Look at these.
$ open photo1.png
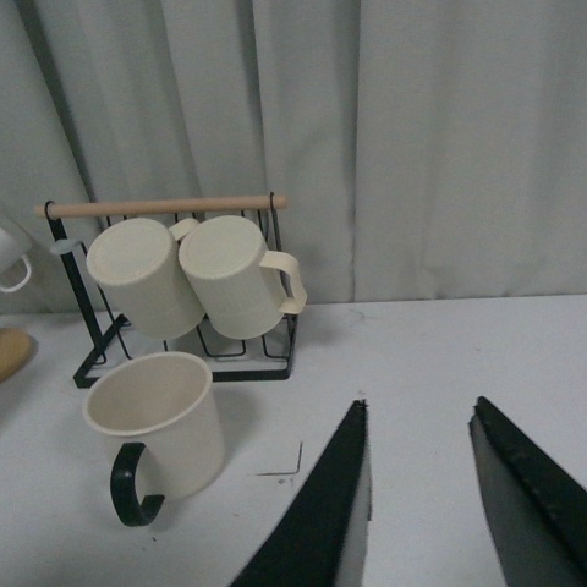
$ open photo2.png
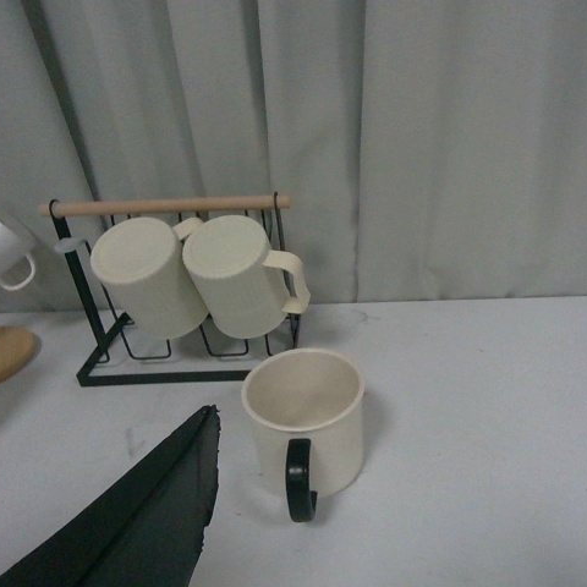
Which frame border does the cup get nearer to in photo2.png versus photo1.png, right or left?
right
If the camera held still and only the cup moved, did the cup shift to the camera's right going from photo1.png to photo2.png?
yes
